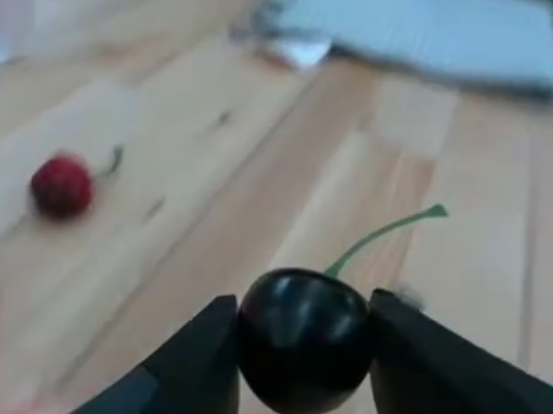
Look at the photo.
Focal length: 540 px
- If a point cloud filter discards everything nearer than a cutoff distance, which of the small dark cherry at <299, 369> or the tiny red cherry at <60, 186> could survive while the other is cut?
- the tiny red cherry
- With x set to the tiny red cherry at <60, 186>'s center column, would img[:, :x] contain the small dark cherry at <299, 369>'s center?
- no
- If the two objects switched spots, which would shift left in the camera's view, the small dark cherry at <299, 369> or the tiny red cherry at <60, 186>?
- the small dark cherry
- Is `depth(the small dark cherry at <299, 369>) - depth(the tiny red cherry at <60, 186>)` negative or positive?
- negative
